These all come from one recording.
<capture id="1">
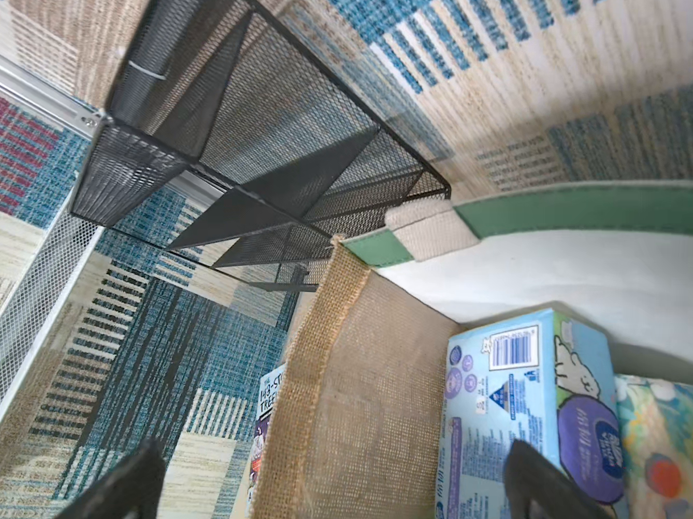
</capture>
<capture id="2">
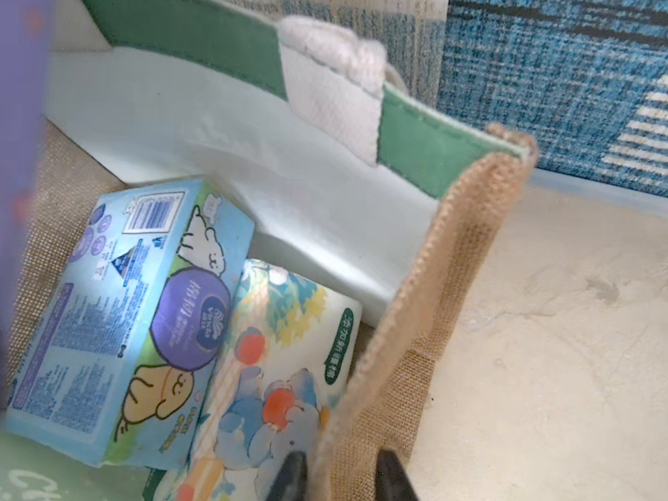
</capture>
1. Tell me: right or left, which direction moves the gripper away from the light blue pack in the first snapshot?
left
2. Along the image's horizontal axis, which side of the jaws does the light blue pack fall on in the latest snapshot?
left
